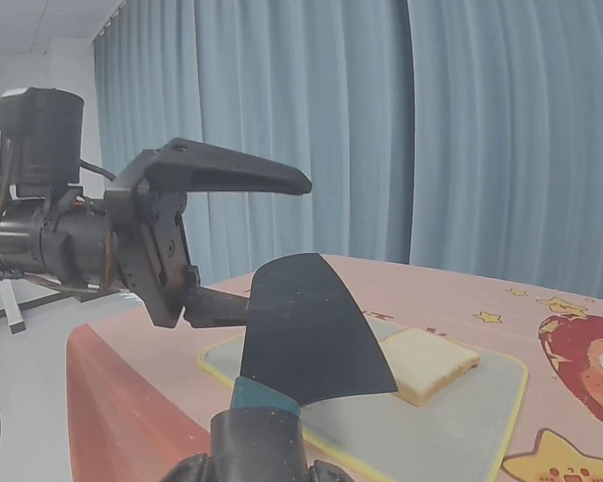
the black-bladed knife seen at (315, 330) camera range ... 14 cm
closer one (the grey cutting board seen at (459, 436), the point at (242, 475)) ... the point at (242, 475)
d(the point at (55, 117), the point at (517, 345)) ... 44 cm
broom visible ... no
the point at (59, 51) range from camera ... 248 cm
